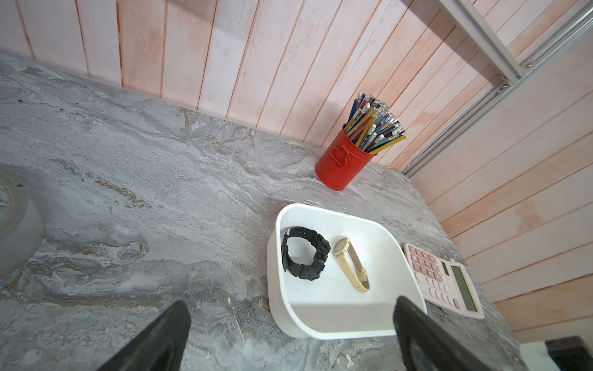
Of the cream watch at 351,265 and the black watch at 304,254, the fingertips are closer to the black watch.
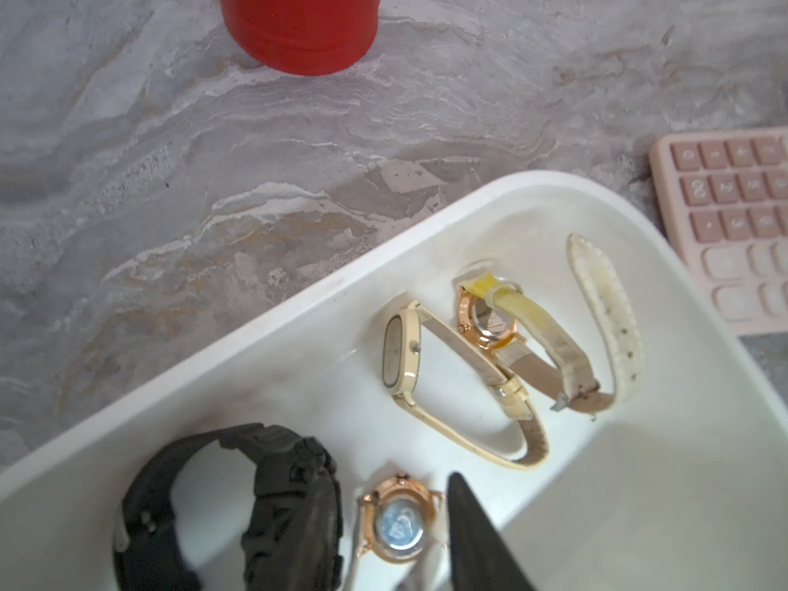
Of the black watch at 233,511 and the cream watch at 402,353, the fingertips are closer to the cream watch.
